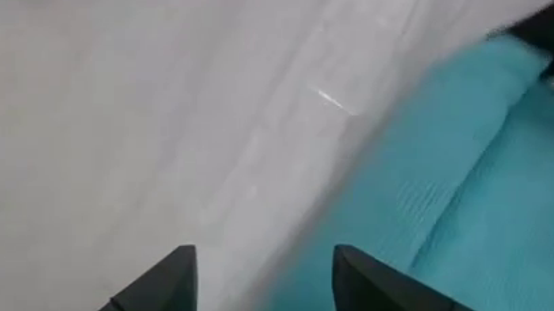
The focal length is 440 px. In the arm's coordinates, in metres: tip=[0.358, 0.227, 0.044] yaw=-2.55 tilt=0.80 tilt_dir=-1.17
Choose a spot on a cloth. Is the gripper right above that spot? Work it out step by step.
Cloth: pixel (499, 198)
Going straight down, the gripper lands at: (224, 300)
Offset right in the picture ≈ 0.127 m
Offset up in the picture ≈ 0.049 m
Picture right, in the arm's axes = (cos(yaw), sin(yaw)) = (cos(-2.55), sin(-2.55)) = (-0.830, -0.558)
Picture up, in the arm's axes = (-sin(yaw), cos(yaw)) = (0.558, -0.830)
Move = offset right × picture right + offset up × picture up = 0.127 × (-0.830, -0.558) + 0.049 × (0.558, -0.830) = (-0.078, -0.112) m
New position = tip + move = (0.358, 0.227) + (-0.078, -0.112) = (0.280, 0.115) m
Length of the move = √((-0.078)² + (-0.112)²) = 0.136 m
Lined up (within 0.02 m)? 0.136 ≥ 0.02, so no
